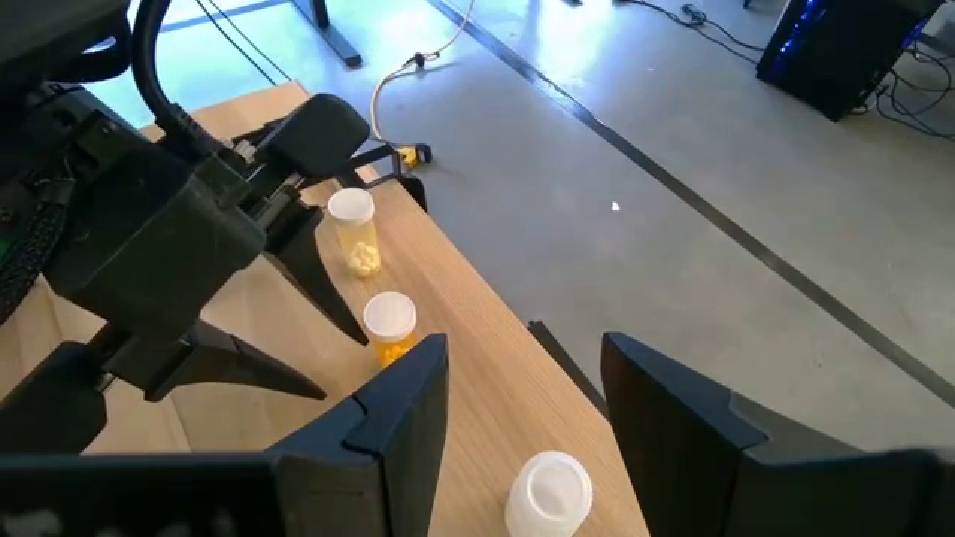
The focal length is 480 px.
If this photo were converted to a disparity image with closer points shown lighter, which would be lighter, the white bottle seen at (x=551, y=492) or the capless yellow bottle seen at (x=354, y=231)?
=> the white bottle
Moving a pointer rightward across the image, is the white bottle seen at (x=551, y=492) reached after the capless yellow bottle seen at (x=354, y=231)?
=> yes
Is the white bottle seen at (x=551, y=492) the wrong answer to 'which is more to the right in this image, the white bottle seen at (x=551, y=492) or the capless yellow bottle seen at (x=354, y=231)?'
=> no
